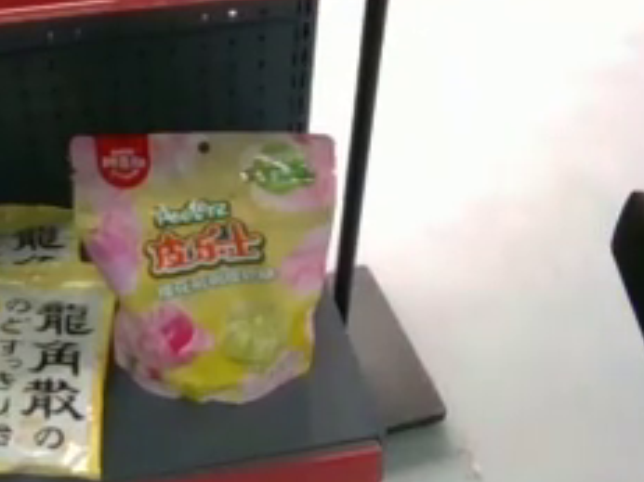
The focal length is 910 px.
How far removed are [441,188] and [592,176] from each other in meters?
0.275

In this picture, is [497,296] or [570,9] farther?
[570,9]

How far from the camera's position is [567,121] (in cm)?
180.6

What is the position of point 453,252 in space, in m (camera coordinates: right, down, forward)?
(0.209, 0.020, 1.543)

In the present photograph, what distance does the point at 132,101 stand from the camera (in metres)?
0.762

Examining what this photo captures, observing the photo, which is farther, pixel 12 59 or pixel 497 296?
pixel 497 296

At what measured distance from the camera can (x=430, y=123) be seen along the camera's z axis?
1762mm

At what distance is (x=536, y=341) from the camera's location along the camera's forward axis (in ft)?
4.675

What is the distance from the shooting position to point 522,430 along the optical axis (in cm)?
130.4

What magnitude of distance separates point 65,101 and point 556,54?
4.641 feet

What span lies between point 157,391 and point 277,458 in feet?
0.331

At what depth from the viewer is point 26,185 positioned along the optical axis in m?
0.786

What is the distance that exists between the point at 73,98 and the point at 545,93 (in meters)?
1.295

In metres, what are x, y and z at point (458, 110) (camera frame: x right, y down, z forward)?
(0.253, -0.247, 1.795)

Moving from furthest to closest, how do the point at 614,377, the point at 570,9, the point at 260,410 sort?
the point at 570,9, the point at 614,377, the point at 260,410

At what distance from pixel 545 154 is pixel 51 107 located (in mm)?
1172

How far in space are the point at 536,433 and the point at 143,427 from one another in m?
0.790

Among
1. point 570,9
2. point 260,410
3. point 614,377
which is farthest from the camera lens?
point 570,9

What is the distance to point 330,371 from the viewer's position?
2.307ft

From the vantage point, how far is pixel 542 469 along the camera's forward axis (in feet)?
4.139

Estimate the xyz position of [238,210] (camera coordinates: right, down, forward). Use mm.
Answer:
(-55, -19, 592)

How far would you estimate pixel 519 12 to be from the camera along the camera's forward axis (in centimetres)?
205.0
